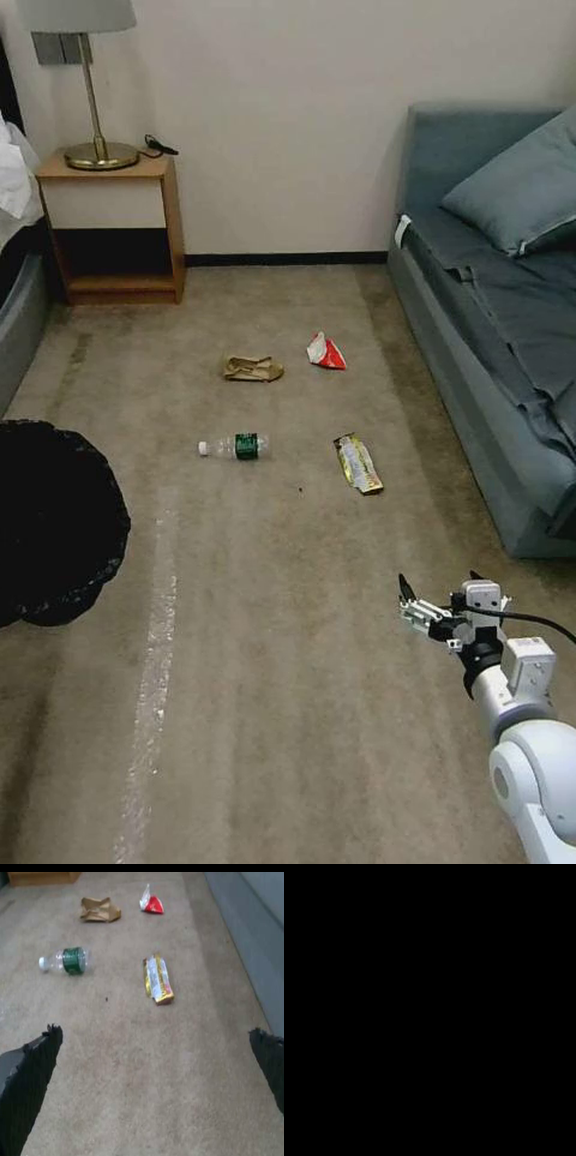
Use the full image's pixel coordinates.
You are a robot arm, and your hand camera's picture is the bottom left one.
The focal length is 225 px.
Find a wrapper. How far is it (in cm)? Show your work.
Position in the image: (157, 980)
Endpoints: (144, 983), (168, 977)
Size in pixels = sqrt((168 - 144)^2 + (983 - 977)^2) = 25 px
Actual size ≈ 7.4 cm
Distance = focal length * actual size / size in pixels = 225 * 7.4 / 25 = 66.6 cm
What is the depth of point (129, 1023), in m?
0.59
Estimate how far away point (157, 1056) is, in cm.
52.1
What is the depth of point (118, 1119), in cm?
43.1
